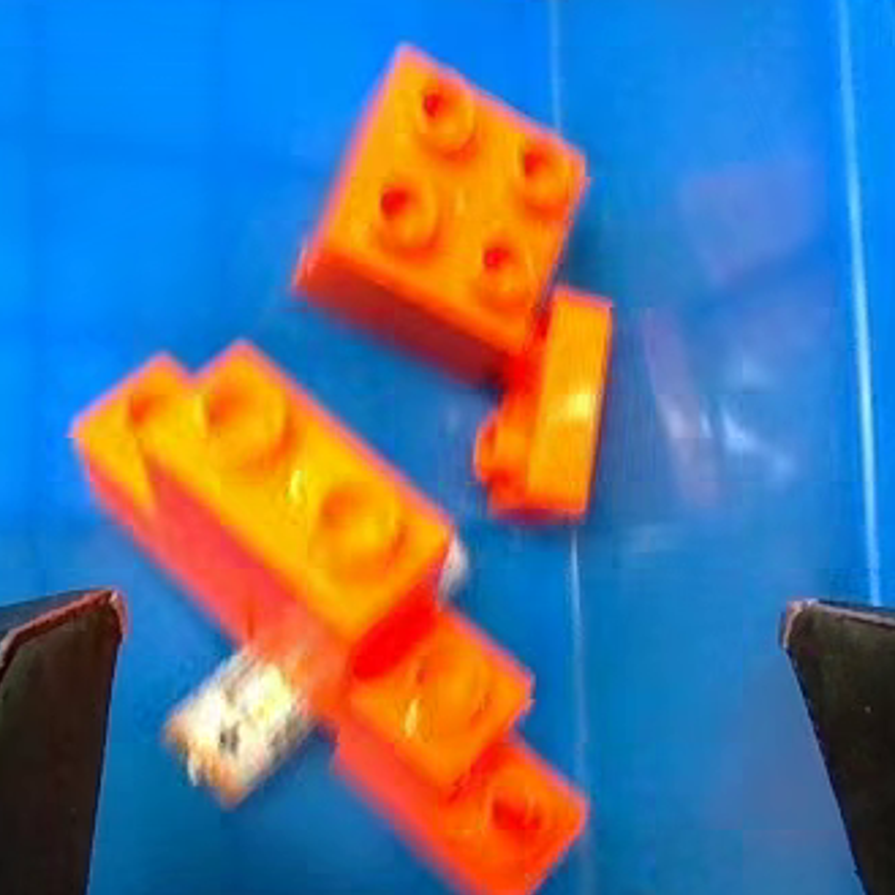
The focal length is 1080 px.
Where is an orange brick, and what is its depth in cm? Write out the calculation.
Pixel: (439, 238)
Edge pixels: (391, 338), (507, 107)
Size in the image = sqrt((507 - 391)**2 + (338 - 107)**2) = 258 px
True size ~ 3.5 cm
Distance from the camera = focal length * true size / size in the image = 1080 * 3.5 / 258 = 14.7 cm
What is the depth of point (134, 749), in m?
0.143
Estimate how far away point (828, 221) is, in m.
0.122
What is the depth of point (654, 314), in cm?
15.2
